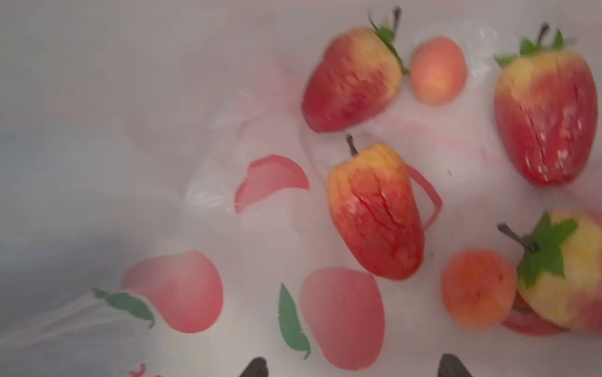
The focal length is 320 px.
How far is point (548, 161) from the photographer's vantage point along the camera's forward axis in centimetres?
17.0

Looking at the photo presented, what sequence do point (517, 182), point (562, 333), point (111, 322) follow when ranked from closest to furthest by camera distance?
point (562, 333)
point (517, 182)
point (111, 322)

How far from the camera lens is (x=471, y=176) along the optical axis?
196 mm

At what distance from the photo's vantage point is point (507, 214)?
0.600 feet

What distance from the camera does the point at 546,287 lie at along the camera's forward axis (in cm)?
15.7

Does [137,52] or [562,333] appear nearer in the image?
[562,333]

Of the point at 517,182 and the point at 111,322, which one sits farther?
the point at 111,322

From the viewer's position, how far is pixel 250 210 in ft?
0.742

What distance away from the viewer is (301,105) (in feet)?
0.735

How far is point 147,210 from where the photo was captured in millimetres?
249

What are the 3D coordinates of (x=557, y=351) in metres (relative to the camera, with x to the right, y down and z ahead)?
(0.134, 0.080, 0.154)

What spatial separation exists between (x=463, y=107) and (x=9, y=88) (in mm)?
434

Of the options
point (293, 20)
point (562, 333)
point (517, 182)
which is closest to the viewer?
point (562, 333)

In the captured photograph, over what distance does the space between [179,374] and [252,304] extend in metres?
0.058

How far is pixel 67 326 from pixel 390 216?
0.231 meters

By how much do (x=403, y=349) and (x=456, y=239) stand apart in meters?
0.068

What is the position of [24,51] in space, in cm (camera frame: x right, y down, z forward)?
(-29.5, -13.8, 36.3)

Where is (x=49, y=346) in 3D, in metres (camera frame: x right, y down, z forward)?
(-0.171, 0.101, 0.231)

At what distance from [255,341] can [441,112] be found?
18.9cm

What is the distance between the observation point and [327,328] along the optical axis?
0.617ft

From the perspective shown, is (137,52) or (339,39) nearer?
(339,39)

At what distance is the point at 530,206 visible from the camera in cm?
18.1
